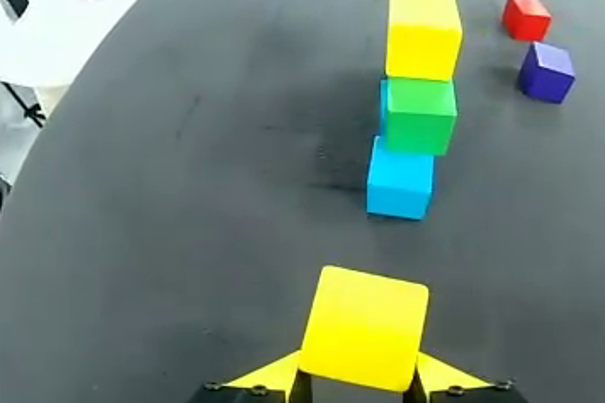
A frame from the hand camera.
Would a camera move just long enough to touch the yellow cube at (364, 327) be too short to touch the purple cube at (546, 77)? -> Yes.
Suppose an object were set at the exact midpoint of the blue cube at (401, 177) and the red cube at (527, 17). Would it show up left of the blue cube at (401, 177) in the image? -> No.
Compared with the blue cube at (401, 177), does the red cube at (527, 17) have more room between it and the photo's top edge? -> No.
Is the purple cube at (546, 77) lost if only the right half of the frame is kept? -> No.
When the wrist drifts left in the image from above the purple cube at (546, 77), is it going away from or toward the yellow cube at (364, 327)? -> Toward.
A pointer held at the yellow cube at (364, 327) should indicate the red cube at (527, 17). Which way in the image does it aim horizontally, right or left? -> Right.
